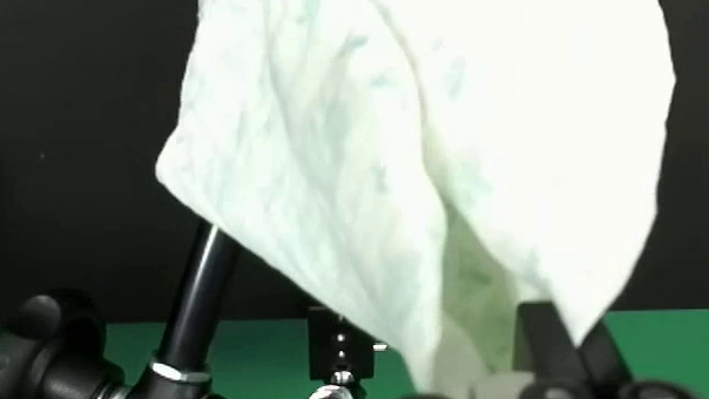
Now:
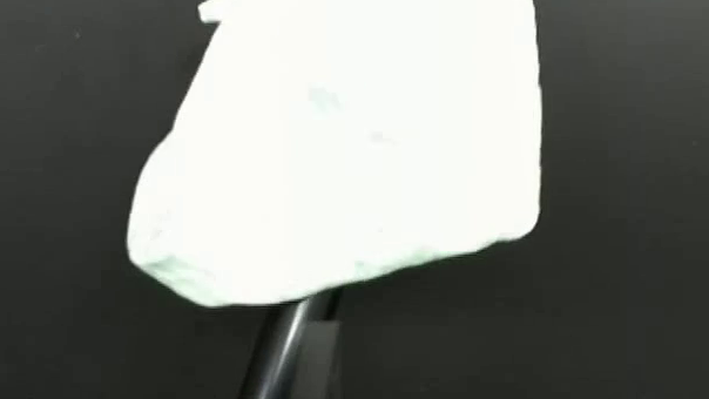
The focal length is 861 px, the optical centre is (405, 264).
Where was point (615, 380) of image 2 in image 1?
hidden
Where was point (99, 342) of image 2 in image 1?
[96, 107]
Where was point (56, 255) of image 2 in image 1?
[54, 31]
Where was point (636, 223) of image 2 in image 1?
hidden
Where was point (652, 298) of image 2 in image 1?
hidden
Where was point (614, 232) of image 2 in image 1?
hidden
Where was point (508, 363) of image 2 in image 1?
hidden
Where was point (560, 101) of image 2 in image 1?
out of view
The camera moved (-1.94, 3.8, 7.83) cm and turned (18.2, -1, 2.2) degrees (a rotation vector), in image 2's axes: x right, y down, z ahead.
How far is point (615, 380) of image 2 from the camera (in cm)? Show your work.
In image 1: hidden, so can't triangulate
Depth ≈ 46.3 cm
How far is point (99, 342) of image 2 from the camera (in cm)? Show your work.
In image 1: (96, 107)
Lens distortion: small
With the camera's turn undone = (96, 107) rotated by (-18.2, 1, -2.2) degrees = (114, 395)
Shift in y = 395 - 342 = 53 px
Pixels from centre = 395 - 264 = 131 px
Depth = (focal length · move down - pixels from centre · move ahead) / shift = (861 · 3.8 - 131 · 7.83) / 53 = (3271.8 - 1025.73) / 53 = 2246.07 / 53 = 42.4 cm
